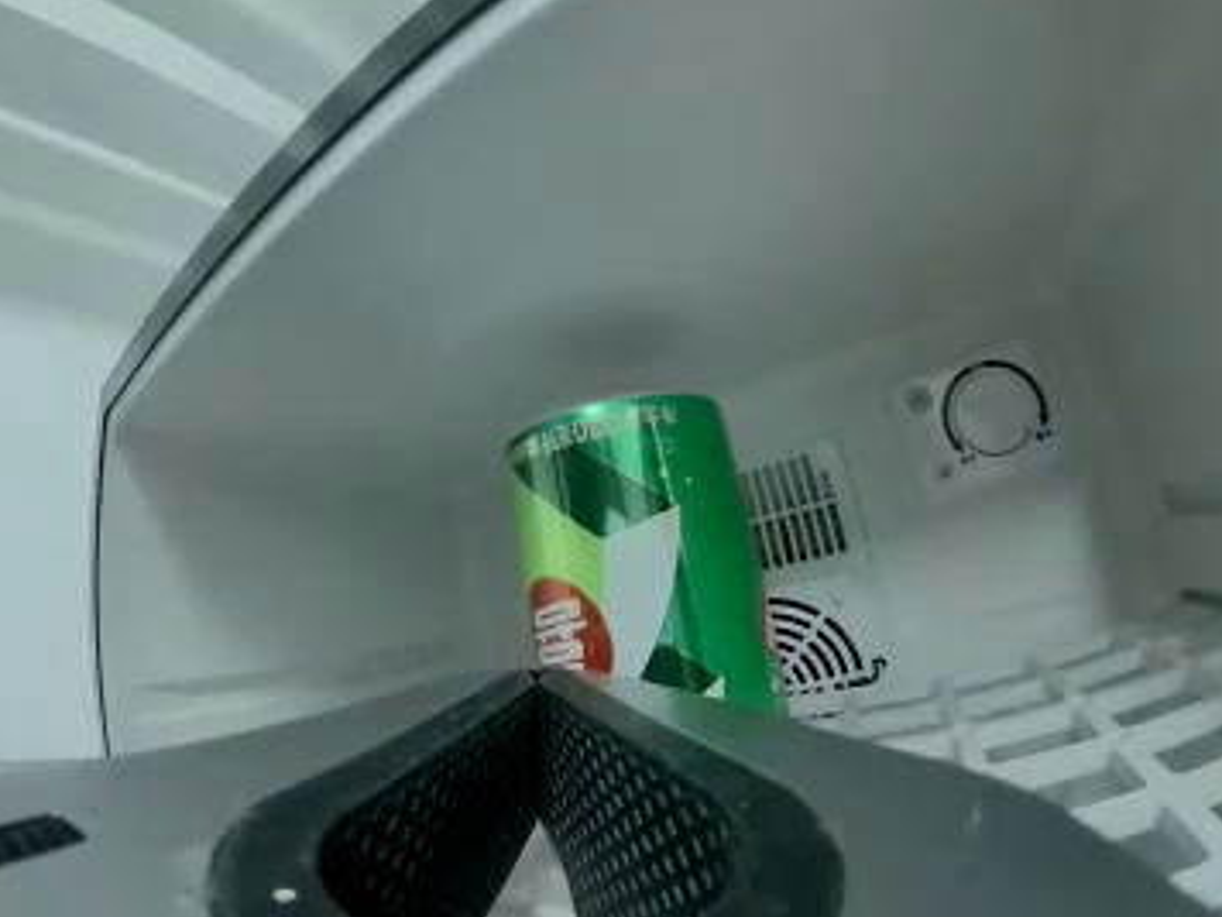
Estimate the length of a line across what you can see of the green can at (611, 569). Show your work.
Real size ≈ 5.7 cm
Edges: (527, 584), (754, 546)
Size in the image = √((754 - 527)² + (584 - 546)²) = 230 px
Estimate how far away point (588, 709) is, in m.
0.087
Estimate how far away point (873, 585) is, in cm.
19.6
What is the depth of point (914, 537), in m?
0.191
